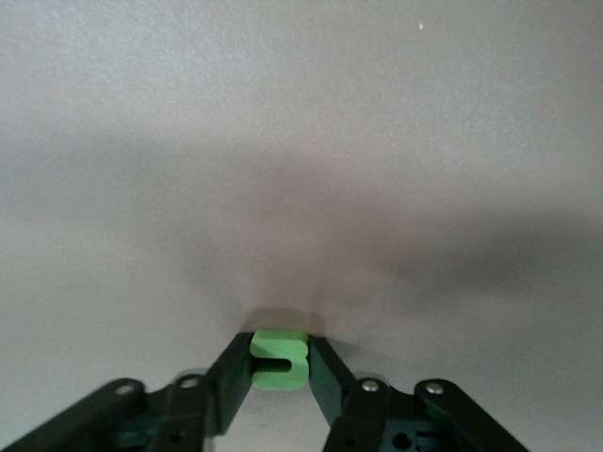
Depth of the small green letter at (279, 350) from the viewer, in cm? Answer: 14.4 centimetres.
How wide do my fingers need to spread to hold the small green letter at (279, 350), in cm? Answer: 2.0 centimetres.
